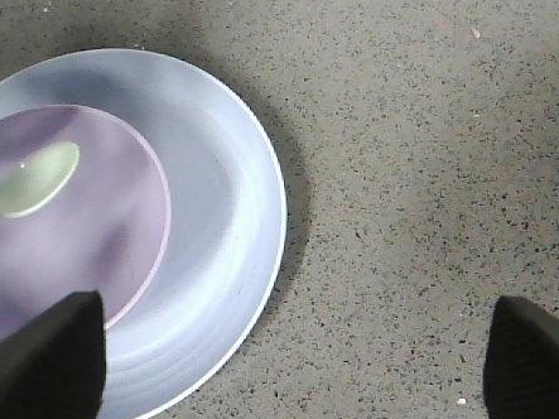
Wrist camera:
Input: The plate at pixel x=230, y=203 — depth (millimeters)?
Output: 375 mm.
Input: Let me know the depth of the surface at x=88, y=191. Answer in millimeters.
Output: 360 mm.
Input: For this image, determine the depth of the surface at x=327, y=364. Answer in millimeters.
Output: 347 mm.
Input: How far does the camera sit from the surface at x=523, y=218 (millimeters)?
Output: 363 mm.
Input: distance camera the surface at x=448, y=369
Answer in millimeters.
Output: 340 mm.
